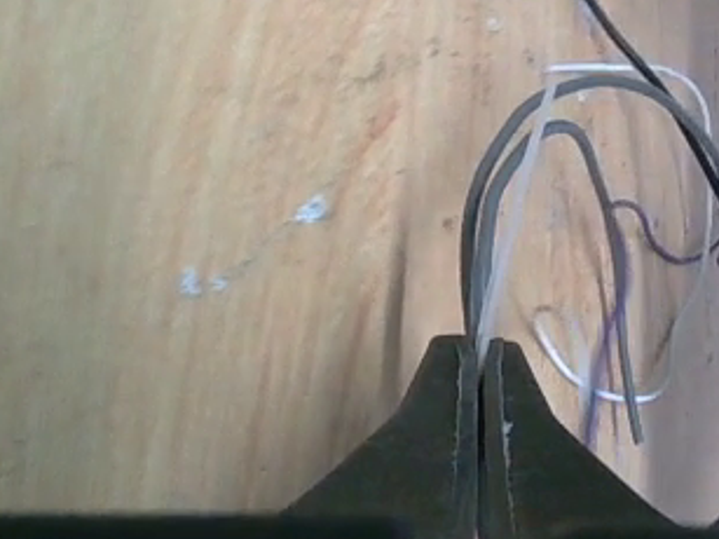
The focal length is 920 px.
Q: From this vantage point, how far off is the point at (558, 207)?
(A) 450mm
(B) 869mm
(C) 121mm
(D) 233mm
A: D
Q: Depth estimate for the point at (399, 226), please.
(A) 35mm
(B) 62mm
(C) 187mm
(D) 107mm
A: C
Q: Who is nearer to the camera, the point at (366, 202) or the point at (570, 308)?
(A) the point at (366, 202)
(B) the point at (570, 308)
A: A
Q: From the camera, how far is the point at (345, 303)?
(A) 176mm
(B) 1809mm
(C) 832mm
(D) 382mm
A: A
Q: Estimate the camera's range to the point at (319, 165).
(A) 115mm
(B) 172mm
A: B
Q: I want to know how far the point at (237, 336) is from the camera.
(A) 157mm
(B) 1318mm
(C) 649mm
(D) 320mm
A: A
